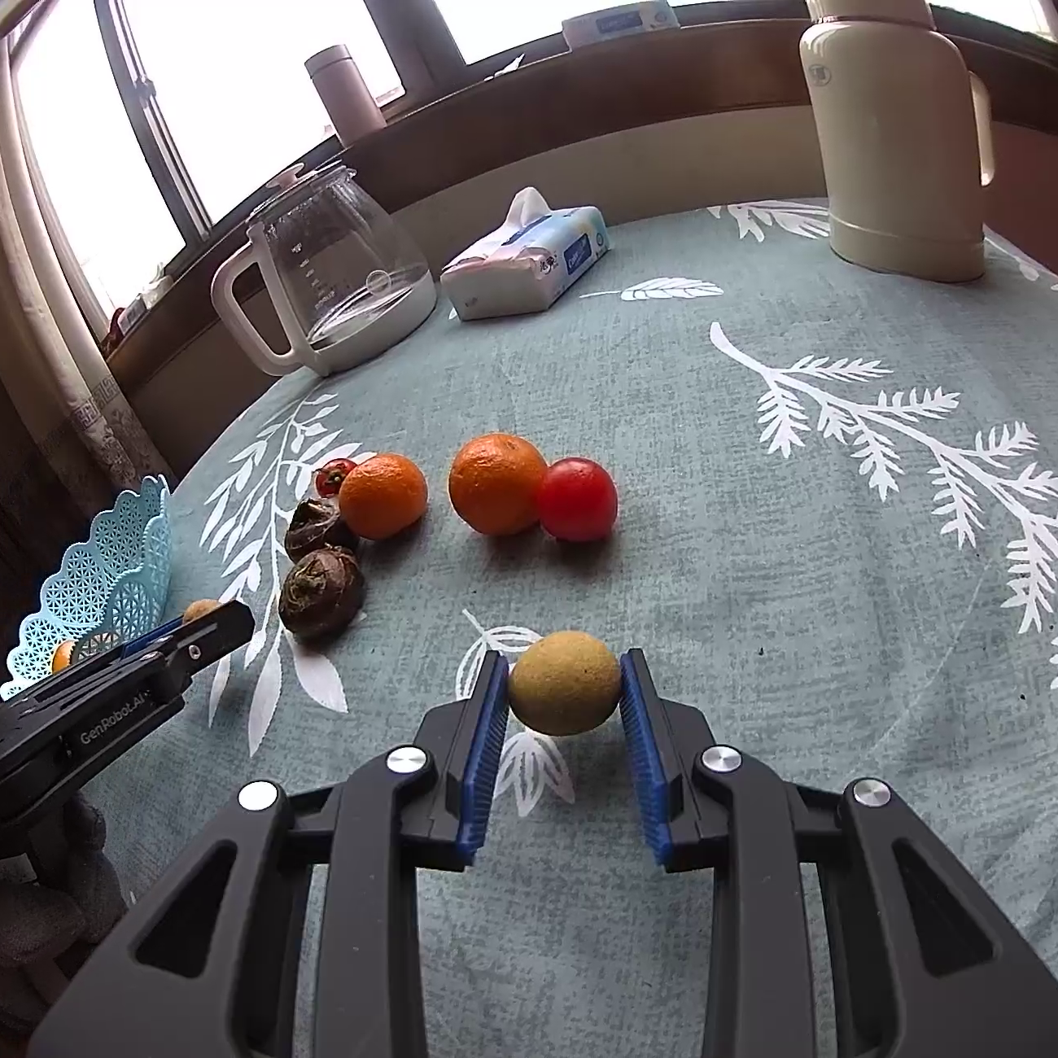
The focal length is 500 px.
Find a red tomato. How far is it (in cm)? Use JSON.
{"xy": [574, 497], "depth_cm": 16.3}
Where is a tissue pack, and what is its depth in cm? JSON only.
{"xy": [516, 269], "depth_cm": 32.2}
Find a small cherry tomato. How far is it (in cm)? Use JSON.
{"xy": [330, 475], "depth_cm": 23.5}
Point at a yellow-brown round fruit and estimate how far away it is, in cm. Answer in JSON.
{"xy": [566, 684], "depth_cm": 10.9}
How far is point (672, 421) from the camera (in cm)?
20.5
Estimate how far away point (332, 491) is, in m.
0.238
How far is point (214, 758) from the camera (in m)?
0.160
